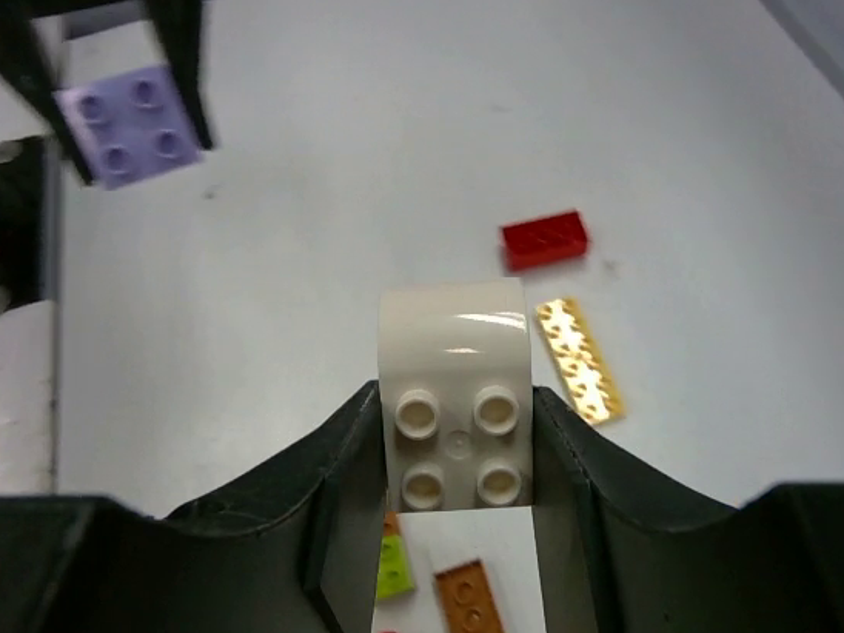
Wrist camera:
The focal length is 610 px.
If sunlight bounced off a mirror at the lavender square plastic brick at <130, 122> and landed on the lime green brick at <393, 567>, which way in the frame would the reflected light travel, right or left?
right

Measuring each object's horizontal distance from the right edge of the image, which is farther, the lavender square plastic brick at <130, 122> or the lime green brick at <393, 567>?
the lavender square plastic brick

